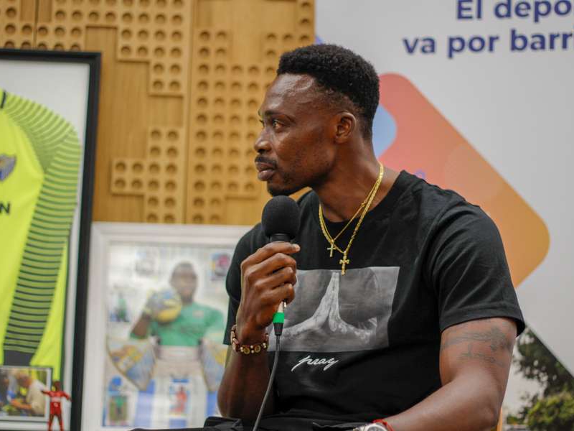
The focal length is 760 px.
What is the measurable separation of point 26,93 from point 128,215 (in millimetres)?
763

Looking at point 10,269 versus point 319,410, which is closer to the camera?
point 319,410

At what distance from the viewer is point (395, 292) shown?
1649 mm

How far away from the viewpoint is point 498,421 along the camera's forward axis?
165 centimetres

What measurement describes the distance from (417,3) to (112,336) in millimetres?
2121

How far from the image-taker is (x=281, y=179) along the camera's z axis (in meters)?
1.80

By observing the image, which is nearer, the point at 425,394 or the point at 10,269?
the point at 425,394

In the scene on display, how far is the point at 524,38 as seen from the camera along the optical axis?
140 inches

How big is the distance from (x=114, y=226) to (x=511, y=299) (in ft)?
7.91

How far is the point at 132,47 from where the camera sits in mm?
3723

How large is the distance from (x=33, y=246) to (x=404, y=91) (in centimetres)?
189

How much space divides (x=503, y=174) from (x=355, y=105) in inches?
71.5

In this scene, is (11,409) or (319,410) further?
(11,409)

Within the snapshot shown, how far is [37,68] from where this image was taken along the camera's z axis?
3661 mm

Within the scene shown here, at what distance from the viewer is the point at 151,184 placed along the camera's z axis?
3659 mm

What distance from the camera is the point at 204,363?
348 cm

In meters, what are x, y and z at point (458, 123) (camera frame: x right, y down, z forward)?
(0.81, -0.43, 3.55)

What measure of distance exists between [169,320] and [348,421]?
2042 mm

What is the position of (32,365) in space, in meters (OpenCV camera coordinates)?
(-1.16, 0.69, 3.47)

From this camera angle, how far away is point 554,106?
3503mm

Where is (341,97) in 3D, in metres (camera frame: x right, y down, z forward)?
(0.13, -0.29, 1.85)
